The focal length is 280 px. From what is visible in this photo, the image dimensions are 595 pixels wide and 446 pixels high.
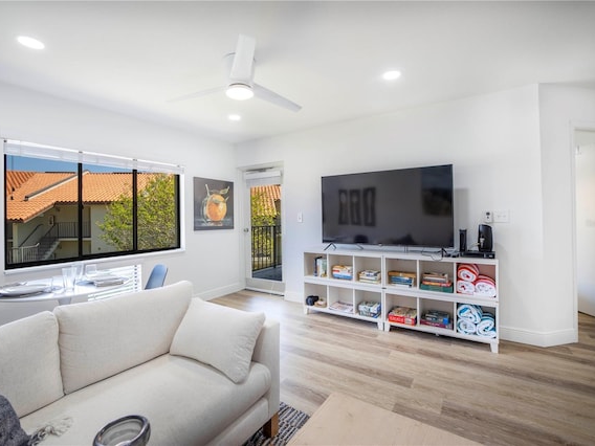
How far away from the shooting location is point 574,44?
7.16ft

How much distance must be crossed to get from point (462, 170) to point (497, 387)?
207 centimetres

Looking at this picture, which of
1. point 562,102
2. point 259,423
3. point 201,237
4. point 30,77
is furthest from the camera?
point 201,237

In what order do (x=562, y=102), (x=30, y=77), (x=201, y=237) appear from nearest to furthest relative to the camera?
(x=30, y=77) < (x=562, y=102) < (x=201, y=237)

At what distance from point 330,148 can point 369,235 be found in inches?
53.5

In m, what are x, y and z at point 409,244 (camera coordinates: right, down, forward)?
(1.21, 0.24, 3.17)

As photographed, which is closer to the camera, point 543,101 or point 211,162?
point 543,101

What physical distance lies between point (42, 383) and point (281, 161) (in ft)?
12.2

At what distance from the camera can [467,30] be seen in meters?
1.97

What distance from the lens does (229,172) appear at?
15.7 feet

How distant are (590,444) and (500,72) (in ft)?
8.91

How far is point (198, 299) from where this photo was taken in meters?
1.89

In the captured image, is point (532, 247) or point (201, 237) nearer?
point (532, 247)

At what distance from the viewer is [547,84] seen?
2835mm

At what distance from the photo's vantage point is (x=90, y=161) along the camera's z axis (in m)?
3.08

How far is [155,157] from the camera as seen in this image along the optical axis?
371cm

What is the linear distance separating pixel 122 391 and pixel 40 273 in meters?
2.22

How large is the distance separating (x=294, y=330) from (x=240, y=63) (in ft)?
8.71

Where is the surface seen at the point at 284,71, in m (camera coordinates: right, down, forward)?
(-0.12, -1.30, 2.43)

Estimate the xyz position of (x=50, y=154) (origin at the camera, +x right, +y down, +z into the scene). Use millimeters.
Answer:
(-2476, -687, 2768)

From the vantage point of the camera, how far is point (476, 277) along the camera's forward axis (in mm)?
2796

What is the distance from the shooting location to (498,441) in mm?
1644

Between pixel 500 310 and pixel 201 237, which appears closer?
pixel 500 310
